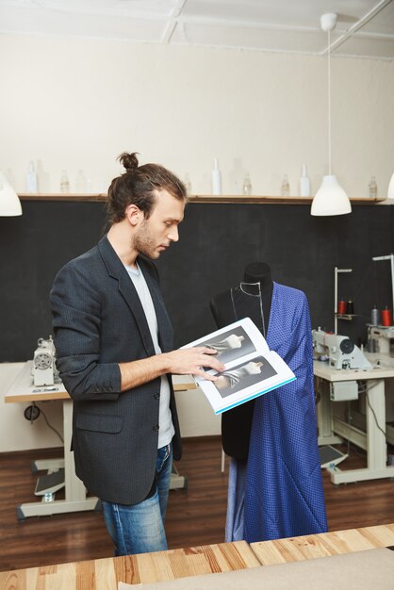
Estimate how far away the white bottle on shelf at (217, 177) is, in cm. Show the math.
Opposite edges: (216, 158), (217, 195)
Actual size ~ 31.0 cm
Size in pixels = sqrt((217 - 216)**2 + (195 - 158)**2) = 37 px
Focal length ~ 540 px
Depth = focal length * actual size / size in pixels = 540 * 31.0 / 37 = 452.4 cm
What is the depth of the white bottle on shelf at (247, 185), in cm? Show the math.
Opposite edges: (247, 173), (247, 195)
Actual size ~ 19.6 cm
Size in pixels = 195 - 173 = 22 px
Depth = focal length * actual size / size in pixels = 540 * 19.6 / 22 = 481.1 cm
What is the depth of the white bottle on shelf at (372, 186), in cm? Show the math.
Opposite edges: (373, 176), (373, 199)
Actual size ~ 21.2 cm
Size in pixels = 199 - 176 = 23 px
Depth = focal length * actual size / size in pixels = 540 * 21.2 / 23 = 497.7 cm
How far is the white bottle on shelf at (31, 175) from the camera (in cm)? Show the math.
Opposite edges: (32, 161), (31, 194)
Actual size ~ 25.7 cm
Size in pixels = sqrt((32 - 31)**2 + (194 - 161)**2) = 33 px
Depth = focal length * actual size / size in pixels = 540 * 25.7 / 33 = 420.5 cm
